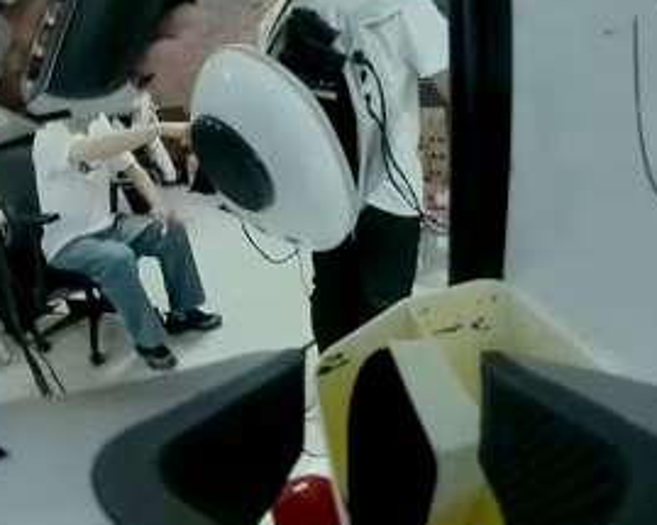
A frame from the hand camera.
> How far does the camera sit from the spot at pixel (628, 101)? I need it in centimetres. Roughly is fine.
8
> How far does the camera sit from the spot at pixel (184, 318)? I need it in centimetres. Roughly is fine.
194
> How far does the camera sit from the spot at pixel (475, 72)? I need it in centimetres. Roughly is fine.
15
> How far does the camera sit from the spot at pixel (177, 284)? I need it in centimetres. Roughly is fine.
186
